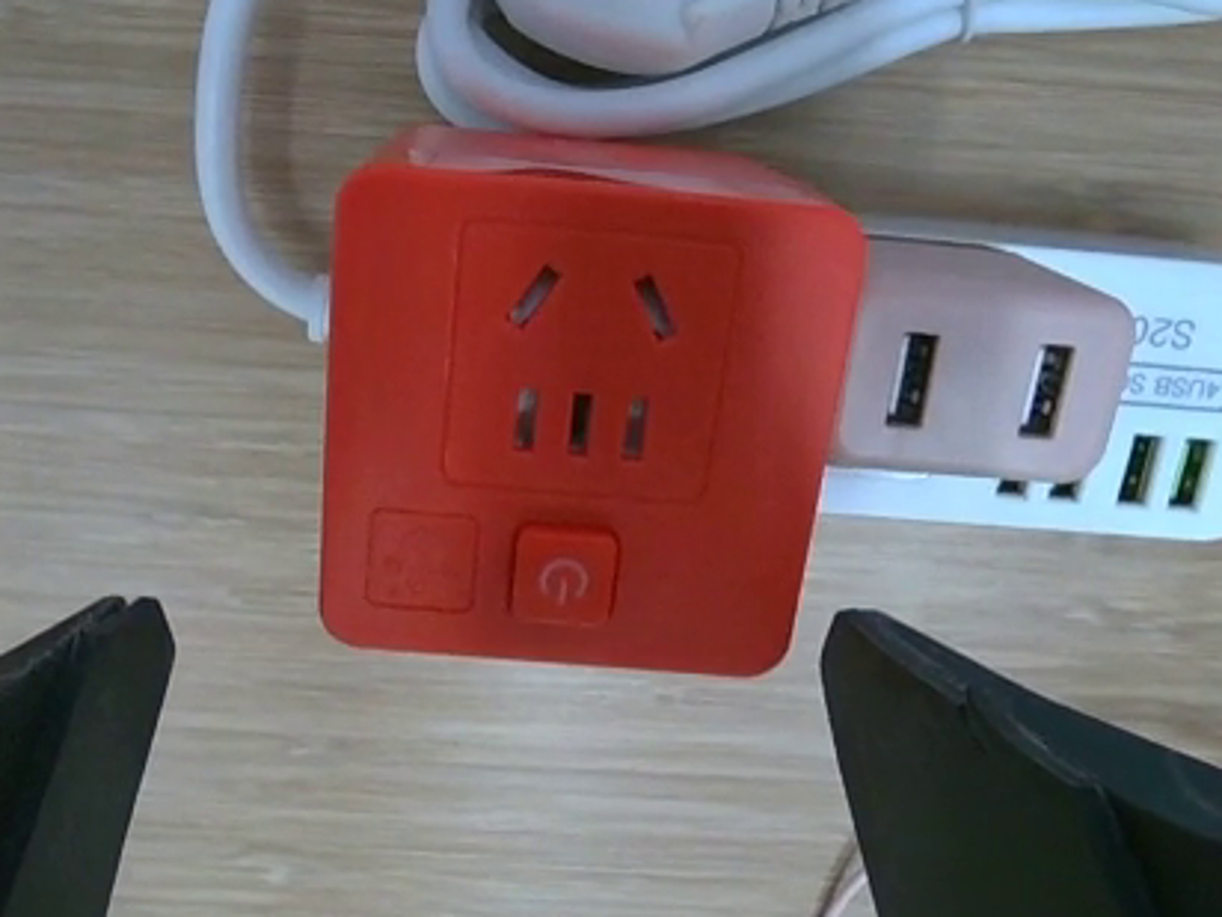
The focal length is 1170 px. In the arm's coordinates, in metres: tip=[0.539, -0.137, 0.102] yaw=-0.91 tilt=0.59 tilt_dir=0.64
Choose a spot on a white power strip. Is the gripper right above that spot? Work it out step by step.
White power strip: at (1220, 330)
Spot straight below the gripper: (489, 627)
Gap right in the image ≈ 0.121 m
Gap up in the image ≈ 0.030 m
Image right, in the arm's axes = (cos(yaw), sin(yaw)) = (cos(-0.91), sin(-0.91)) = (0.614, -0.790)
Image up, in the arm's axes = (-sin(yaw), cos(yaw)) = (0.790, 0.614)
Move = gap right · image right + gap up · image up = 0.121 · (0.614, -0.790) + 0.030 · (0.790, 0.614) = (0.098, -0.077) m
Target = tip + move = (0.539, -0.137) + (0.098, -0.077) = (0.637, -0.214) m
Length of the move = √(0.098² + (-0.077)²) = 0.125 m
Lined up (within 0.02 m)? 0.125 ≥ 0.02, so no
